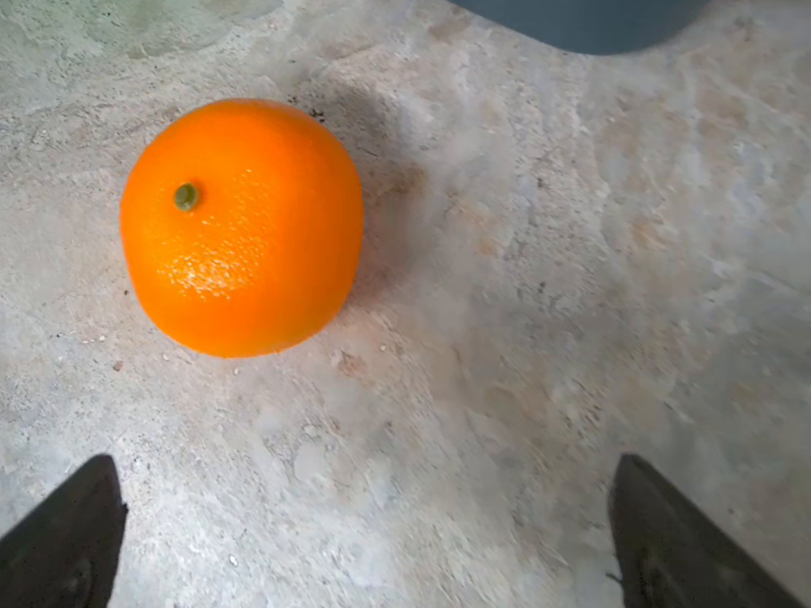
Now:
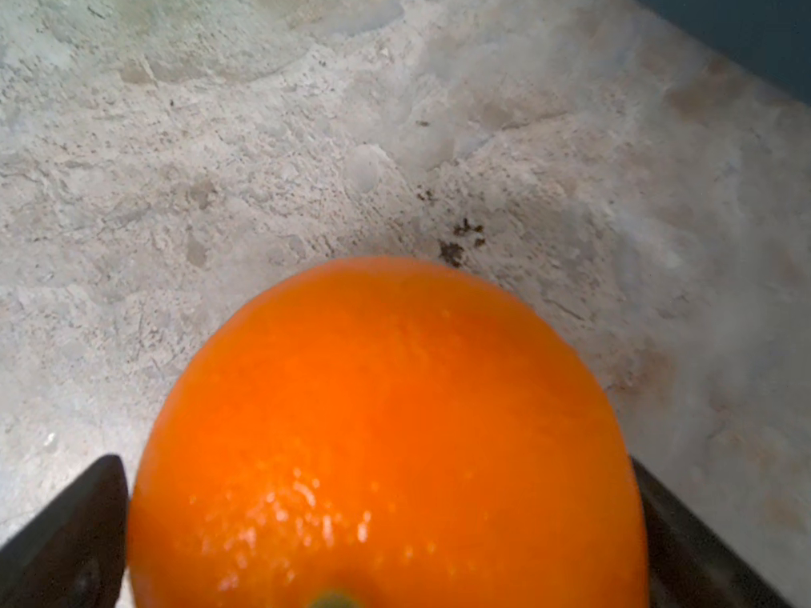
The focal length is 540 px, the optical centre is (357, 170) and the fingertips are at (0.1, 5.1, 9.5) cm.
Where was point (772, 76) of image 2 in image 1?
[482, 14]
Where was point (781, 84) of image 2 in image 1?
[488, 17]
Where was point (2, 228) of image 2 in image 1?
[64, 143]
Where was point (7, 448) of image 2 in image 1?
[66, 257]
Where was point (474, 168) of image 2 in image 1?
[319, 82]
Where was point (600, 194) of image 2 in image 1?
[389, 87]
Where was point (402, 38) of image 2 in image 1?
[281, 16]
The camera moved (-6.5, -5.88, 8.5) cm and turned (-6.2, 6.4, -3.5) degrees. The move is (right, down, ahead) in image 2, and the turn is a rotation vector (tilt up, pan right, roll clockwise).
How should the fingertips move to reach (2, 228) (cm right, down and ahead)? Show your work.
In image 1: (64, 143)
Lens distortion: small
With the camera's turn undone = (64, 143) rotated by (6.2, -6.4, 3.5) degrees = (-20, 58)
Parallax in y = 58 - 228 = -170 px
Pixels from centre = 58 - 170 = -112 px
Depth = (focal length * move down - pixels from centre * move ahead) / parallax = (540 * (-5.88) - (-112) * 8.5) / (-170) = (-3175.2 - (-952)) / (-170) = -2223.2 / (-170) = 13.1 cm
Right of the camera = (x - centre x) * depth / focal length = (2 - 357) * 13.1 / 540 = -8.6 cm
Down from the camera = (y - centre y) * depth / focal length = (228 - 170) * 13.1 / 540 = 1.4 cm
Offset = (right, down, depth) - fingertips = (-8.6, 1.4, 13.1) - (0.1, 5.1, 9.5) = (-8.7, -3.7, 3.6) cm
Between the fingers? no
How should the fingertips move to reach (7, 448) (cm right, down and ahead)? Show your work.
In image 1: (66, 257)
Lens distortion: small
With the camera's turn undone = (66, 257) rotated by (6.2, -6.4, 3.5) degrees = (-17, 181)
Parallax in y = 181 - 448 = -267 px
Pixels from centre = 181 - 170 = 11 px
Depth = (focal length * move down - pixels from centre * move ahead) / parallax = (540 * (-5.88) - 11 * 8.5) / (-267) = (-3175.2 - 93.5) / (-267) = -3268.7 / (-267) = 12.2 cm
Right of the camera ≈ -7.9 cm
Down from the camera ≈ 5.8 cm
Offset = (right, down, depth) - fingertips = (-7.9, 5.8, 12.2) - (0.1, 5.1, 9.5) = (-8.0, 0.7, 2.7) cm
Between the fingers? no
